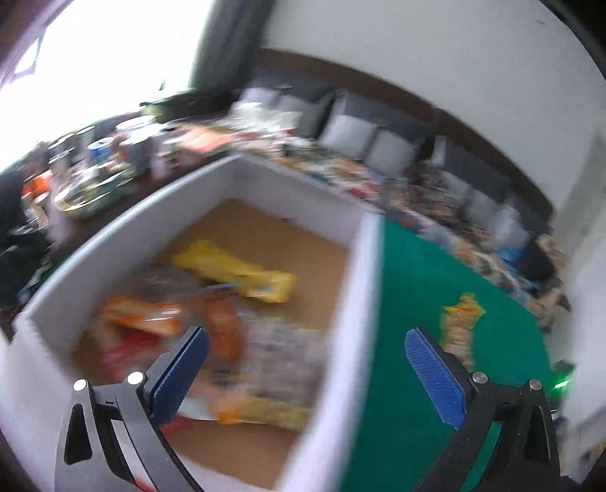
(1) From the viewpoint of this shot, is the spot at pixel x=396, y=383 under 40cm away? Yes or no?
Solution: Yes
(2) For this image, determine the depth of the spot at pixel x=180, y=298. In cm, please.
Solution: It's roughly 26.7cm from the lens.
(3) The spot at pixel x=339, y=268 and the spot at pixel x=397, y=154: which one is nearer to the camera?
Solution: That's the spot at pixel x=339, y=268.
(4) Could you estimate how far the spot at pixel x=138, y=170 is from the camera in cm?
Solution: Its depth is about 63.3cm.
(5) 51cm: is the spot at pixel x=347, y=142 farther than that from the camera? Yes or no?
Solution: Yes
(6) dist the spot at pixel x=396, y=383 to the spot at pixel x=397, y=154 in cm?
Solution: ~118.2cm
